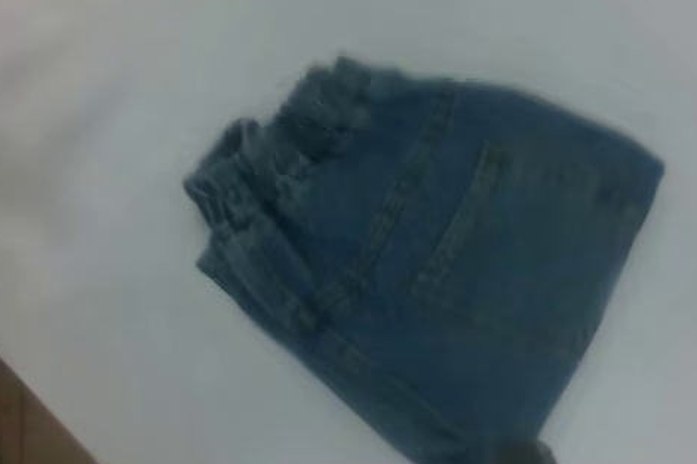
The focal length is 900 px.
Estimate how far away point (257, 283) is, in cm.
58.4
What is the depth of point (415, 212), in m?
0.606
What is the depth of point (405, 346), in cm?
57.4
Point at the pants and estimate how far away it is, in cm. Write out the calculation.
Location: (445, 276)
Edges: (280, 106), (584, 350)
Size in pixels = √((584 - 280)² + (350 - 106)²) = 390 px
Physical size ≈ 26.3 cm
Distance from the camera = focal length × physical size / size in pixels = 900 × 26.3 / 390 = 60.7 cm
